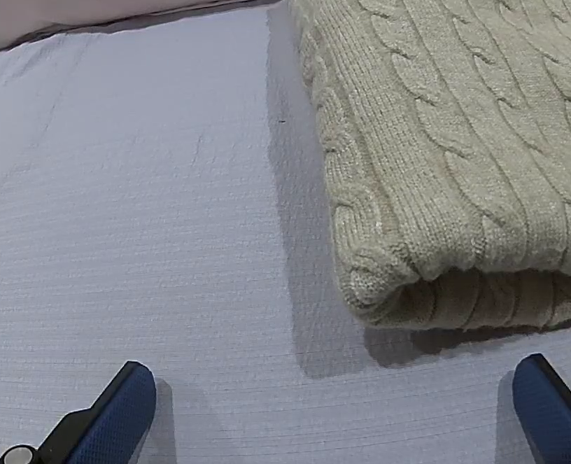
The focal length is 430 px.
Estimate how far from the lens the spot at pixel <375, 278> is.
Looking through the camera, the spot at pixel <375, 278> is about 8.5 cm away.
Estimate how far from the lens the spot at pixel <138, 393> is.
Looking through the camera, the spot at pixel <138, 393> is about 9.9 cm away.
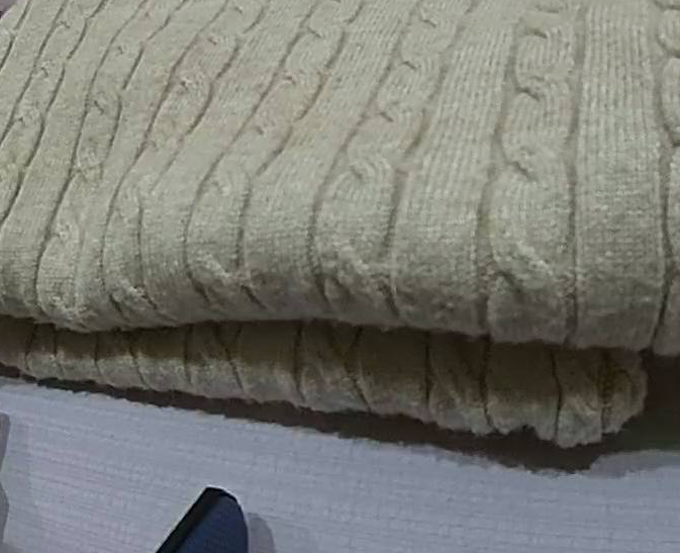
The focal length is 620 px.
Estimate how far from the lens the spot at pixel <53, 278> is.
Looking through the camera, the spot at pixel <53, 278> is about 13.0 cm away.
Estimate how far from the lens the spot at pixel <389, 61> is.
Looking through the camera, the spot at pixel <389, 61> is about 12.6 cm away.
